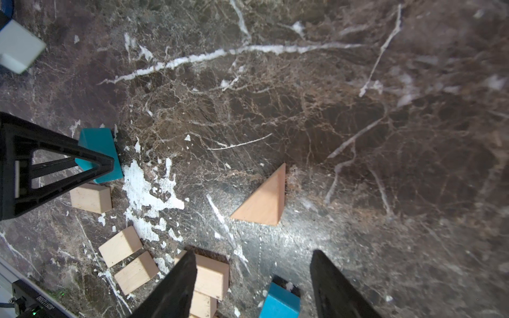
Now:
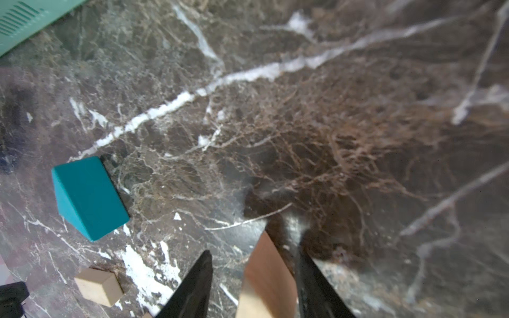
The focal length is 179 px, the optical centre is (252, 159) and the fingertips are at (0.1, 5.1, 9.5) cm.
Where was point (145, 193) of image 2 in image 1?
[166, 117]
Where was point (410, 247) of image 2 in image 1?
[331, 165]
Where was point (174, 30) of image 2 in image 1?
[225, 9]
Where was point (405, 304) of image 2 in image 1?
[324, 204]
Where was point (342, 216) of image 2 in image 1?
[299, 144]
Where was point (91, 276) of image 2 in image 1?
[88, 186]
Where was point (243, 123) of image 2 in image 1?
[254, 76]
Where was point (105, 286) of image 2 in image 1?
[101, 193]
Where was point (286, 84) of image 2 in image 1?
[284, 59]
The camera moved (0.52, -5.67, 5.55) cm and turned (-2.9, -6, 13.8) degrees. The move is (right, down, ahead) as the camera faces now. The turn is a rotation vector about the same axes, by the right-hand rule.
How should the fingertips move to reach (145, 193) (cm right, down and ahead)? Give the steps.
Match in image 1: (166, 117)
Lens distortion: small, but non-square pixels can throw off triangulation
Depth: about 14.3 cm
Right of the camera = (x - centre x) * depth / focal length = (145 - 252) * 14.3 / 179 = -8.5 cm
Down from the camera = (y - centre y) * depth / focal length = (193 - 159) * 14.3 / 179 = 2.7 cm
Offset = (right, down, depth) - fingertips = (-8.5, 2.7, 14.3) - (0.1, 5.1, 9.5) = (-8.6, -2.4, 4.8) cm
Is that point where the fingertips would close? no
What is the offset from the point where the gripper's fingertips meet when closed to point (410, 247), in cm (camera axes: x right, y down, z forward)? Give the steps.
Match in image 1: (331, 165)
Lens distortion: small
Without the rotation = (331, 165) rotated by (2.9, 6, -13.8) degrees = (353, 134)
Parallax in y = 134 - 247 = -113 px
Pixels from centre = 134 - 159 = -25 px
Depth = (focal length * move down - pixels from centre * move ahead) / parallax = (179 * (-5.67) - (-25) * 5.55) / (-113) = (-1014.93 - (-138.75)) / (-113) = -876.18 / (-113) = 7.8 cm
Right of the camera: about 6.9 cm
Down from the camera: about 3.5 cm
Offset = (right, down, depth) - fingertips = (6.9, 3.5, 7.8) - (0.1, 5.1, 9.5) = (6.8, -1.6, -1.7) cm
Is that point where the fingertips would close? no
